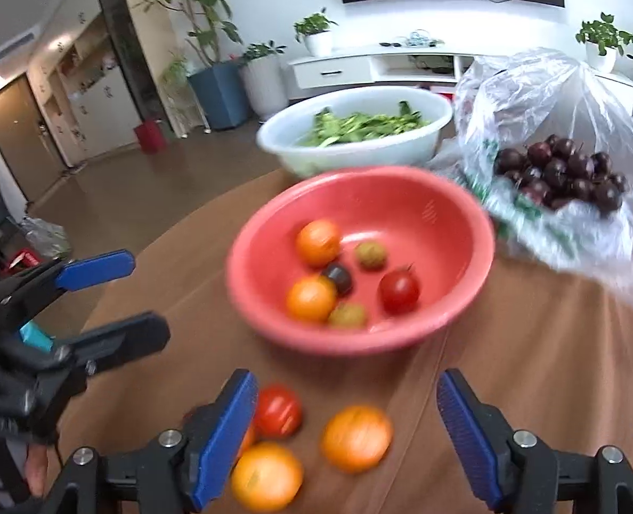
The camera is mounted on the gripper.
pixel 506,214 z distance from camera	21.8 cm
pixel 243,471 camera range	14.6 cm
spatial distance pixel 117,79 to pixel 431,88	298.1 cm
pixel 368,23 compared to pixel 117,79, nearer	Pixel 368,23
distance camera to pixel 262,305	20.7 cm
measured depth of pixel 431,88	168.0 cm
